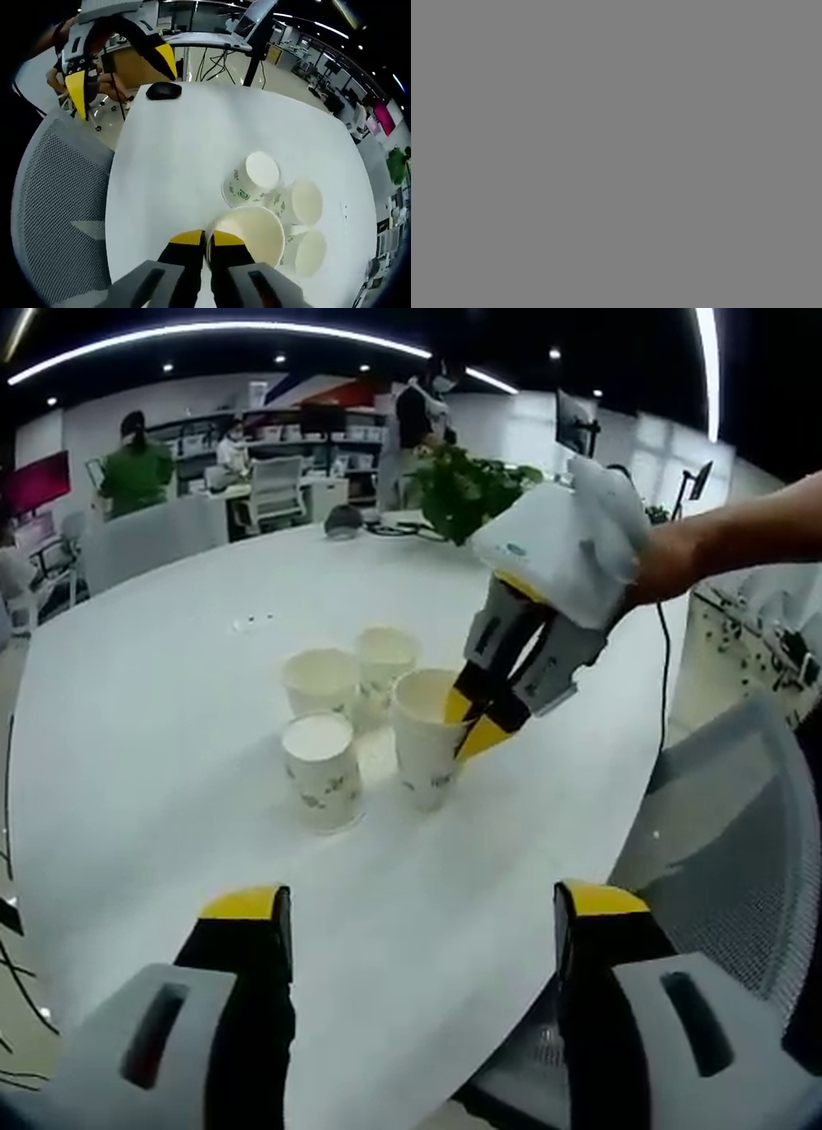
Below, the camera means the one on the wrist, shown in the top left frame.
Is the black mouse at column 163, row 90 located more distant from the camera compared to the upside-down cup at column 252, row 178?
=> Yes
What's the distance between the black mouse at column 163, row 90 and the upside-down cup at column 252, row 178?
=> About 12.4 inches
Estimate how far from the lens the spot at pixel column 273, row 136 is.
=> About 12.0 inches
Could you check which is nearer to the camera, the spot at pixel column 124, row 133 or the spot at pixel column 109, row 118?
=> The spot at pixel column 124, row 133
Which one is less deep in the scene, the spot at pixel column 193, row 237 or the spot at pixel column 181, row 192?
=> The spot at pixel column 193, row 237
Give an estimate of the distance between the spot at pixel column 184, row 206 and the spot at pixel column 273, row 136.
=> About 10.4 inches
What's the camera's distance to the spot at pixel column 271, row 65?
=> About 111.2 inches
